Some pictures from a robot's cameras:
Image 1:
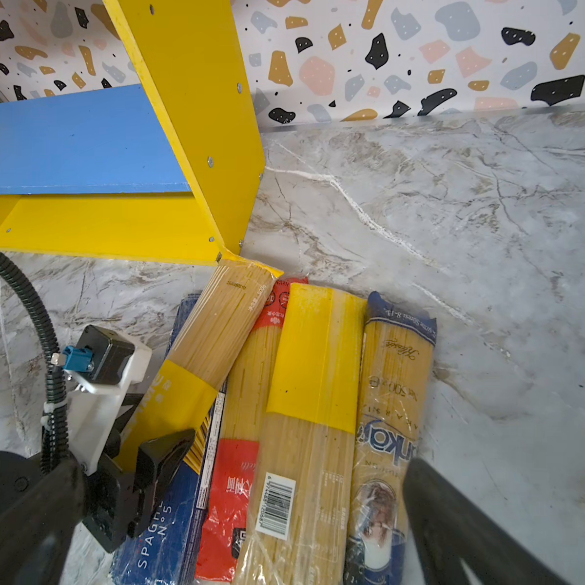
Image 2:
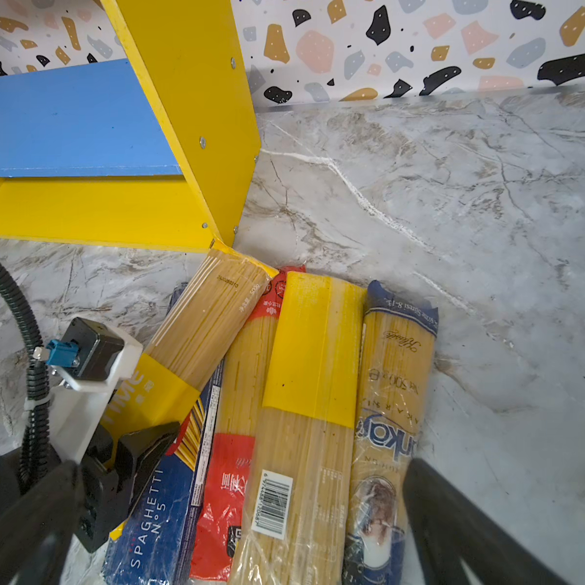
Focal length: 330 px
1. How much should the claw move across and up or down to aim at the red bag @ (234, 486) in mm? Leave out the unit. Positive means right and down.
-6, +177
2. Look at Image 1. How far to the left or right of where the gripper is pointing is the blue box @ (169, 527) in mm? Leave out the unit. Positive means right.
-63
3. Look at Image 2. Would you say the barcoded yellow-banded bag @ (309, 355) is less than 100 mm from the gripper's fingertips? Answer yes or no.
No
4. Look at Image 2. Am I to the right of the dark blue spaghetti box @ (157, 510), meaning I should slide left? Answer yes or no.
Yes
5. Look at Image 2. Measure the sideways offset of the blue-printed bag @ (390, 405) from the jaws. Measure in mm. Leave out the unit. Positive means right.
+125
